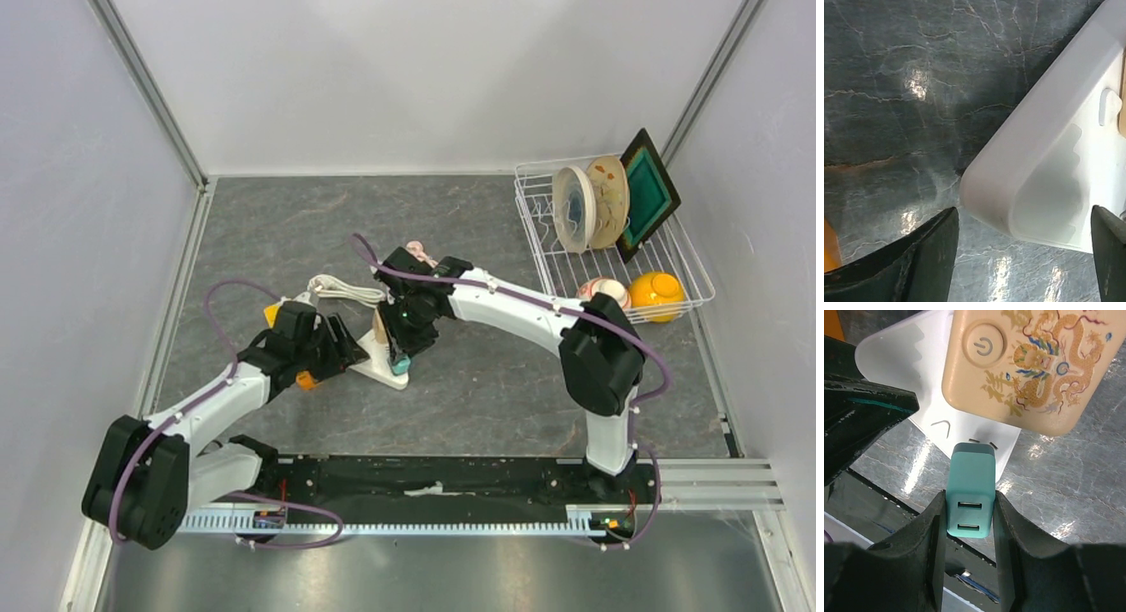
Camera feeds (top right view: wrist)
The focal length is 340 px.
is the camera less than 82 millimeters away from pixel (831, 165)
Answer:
nope
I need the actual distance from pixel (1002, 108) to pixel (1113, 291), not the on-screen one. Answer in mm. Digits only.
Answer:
97
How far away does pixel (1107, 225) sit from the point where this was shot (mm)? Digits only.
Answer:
112
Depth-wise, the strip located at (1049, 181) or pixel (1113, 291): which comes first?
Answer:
pixel (1113, 291)
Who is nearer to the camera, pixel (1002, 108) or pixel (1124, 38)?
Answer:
pixel (1124, 38)
